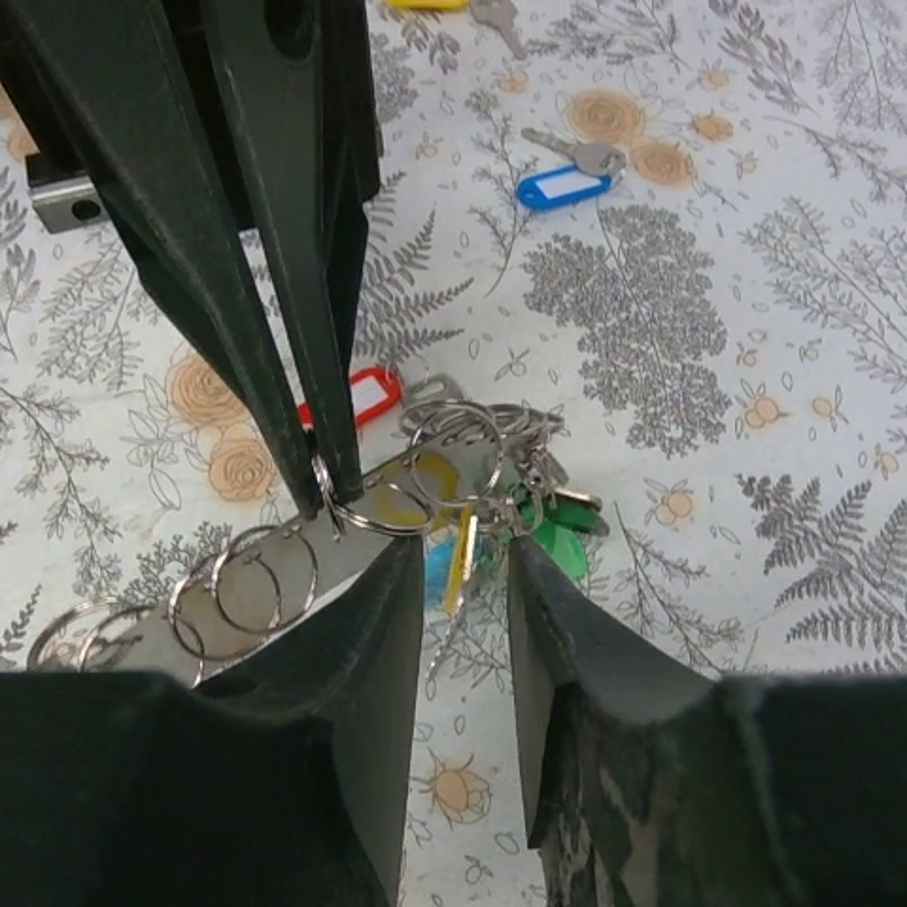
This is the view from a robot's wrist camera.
(1) In this image, should the gripper shift left or right to widen the gap between itself and the blue tag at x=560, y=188?
Solution: left
(2) Which side of the frame should the red-tagged key be slid toward to align with the gripper?
Solution: right
(3) Moving the gripper 300 mm ahead, are its fingertips left short of the red-tagged key? Yes or no?
Solution: no
(4) To land on the red-tagged key, should the blue tag move up or down on screen?
Solution: down
